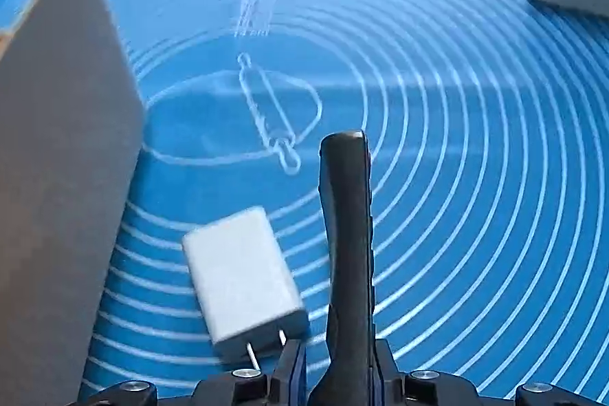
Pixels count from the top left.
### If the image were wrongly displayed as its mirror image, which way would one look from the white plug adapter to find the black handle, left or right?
left

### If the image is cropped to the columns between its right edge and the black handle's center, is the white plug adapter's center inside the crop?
no

